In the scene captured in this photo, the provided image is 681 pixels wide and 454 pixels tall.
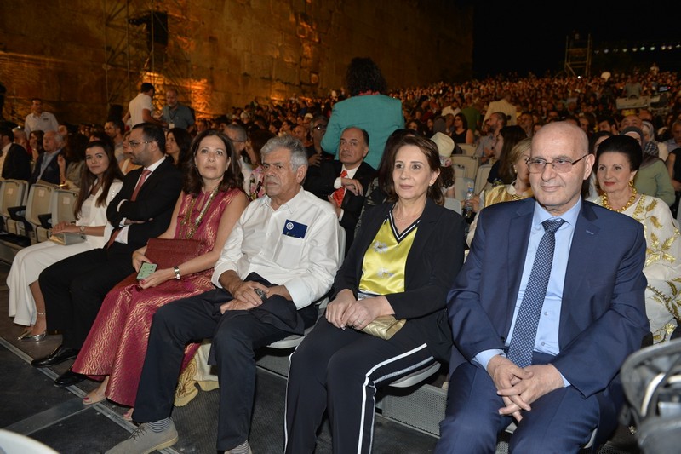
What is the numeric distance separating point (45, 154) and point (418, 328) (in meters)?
6.16

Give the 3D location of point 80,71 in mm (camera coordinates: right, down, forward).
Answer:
(-6673, -3975, 13281)

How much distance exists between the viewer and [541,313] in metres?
1.94

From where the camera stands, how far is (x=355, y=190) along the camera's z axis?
3590 mm

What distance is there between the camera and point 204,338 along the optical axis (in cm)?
276

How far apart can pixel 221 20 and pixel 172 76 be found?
2.72 m

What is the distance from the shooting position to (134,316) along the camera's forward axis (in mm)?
2809

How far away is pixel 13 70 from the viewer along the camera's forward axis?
11.7 meters

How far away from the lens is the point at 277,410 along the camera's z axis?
291cm

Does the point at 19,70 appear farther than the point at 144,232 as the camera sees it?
Yes

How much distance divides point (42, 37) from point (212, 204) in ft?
39.2

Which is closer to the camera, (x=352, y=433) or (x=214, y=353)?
(x=352, y=433)

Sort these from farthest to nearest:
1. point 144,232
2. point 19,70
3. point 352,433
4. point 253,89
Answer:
1. point 253,89
2. point 19,70
3. point 144,232
4. point 352,433

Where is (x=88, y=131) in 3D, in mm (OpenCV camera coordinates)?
(-4911, -1855, 10070)

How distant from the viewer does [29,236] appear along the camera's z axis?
5355 mm

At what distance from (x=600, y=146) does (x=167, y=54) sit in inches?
569

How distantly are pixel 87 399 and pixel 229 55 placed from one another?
51.4ft

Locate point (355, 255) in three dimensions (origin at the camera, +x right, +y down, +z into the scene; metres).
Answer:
(0.07, 0.14, 2.51)

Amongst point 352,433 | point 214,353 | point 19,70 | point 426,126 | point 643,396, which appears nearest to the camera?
point 643,396

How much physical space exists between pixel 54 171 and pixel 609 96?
505 inches

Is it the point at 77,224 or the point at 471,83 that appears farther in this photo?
the point at 471,83

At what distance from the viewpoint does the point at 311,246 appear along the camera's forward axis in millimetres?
2730

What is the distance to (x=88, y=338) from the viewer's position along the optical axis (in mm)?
2992
